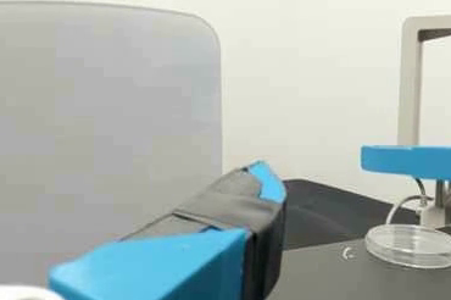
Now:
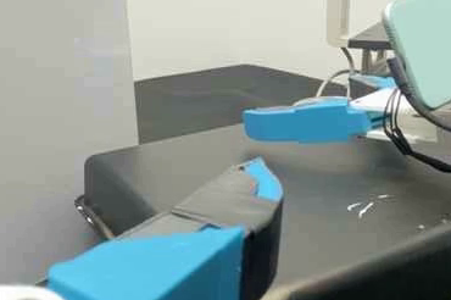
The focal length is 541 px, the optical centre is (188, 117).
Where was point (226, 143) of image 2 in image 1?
[310, 265]
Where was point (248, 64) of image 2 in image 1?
[304, 179]
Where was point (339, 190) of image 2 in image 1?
out of view
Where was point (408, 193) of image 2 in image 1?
out of view
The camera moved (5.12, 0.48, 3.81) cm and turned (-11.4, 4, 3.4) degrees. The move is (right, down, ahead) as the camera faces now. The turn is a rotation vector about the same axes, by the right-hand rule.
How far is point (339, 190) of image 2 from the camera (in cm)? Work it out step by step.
Same point in image 1: out of view, so can't triangulate
Estimated depth: about 41.5 cm
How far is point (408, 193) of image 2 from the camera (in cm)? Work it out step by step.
Same point in image 1: out of view, so can't triangulate
Estimated depth: about 40.7 cm
